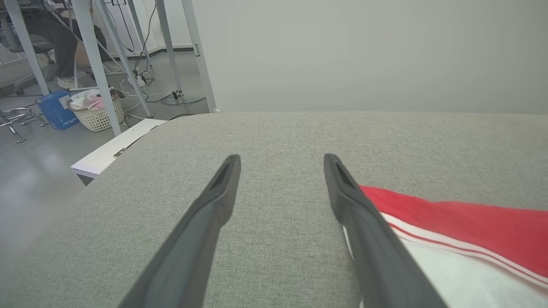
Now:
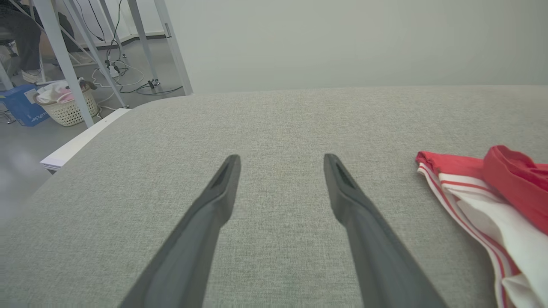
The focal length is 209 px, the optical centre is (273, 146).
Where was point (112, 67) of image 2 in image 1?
[139, 77]
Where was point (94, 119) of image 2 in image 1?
[121, 127]
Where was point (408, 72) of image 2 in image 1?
[430, 95]
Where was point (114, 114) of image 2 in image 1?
[142, 124]
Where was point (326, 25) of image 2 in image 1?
[349, 49]
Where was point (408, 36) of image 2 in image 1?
[431, 61]
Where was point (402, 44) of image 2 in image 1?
[425, 68]
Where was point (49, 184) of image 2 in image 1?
[87, 194]
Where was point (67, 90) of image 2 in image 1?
[98, 98]
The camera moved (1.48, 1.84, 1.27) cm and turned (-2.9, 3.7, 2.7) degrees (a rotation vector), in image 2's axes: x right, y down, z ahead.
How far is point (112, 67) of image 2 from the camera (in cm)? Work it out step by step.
Same point in image 1: (139, 77)
Lens distortion: small
Without the rotation = (139, 77) rotated by (2.9, -3.7, -2.7) degrees = (113, 69)
Disparity in y = 69 - 67 = 2 px, too small to triangulate
Depth: about 168.6 cm
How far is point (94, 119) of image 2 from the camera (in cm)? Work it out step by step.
Same point in image 1: (121, 127)
Lens distortion: small
Without the rotation = (121, 127) rotated by (2.9, -3.7, -2.7) degrees = (97, 123)
Disparity in y = 123 - 119 = 4 px, too small to triangulate
Depth: about 112.3 cm
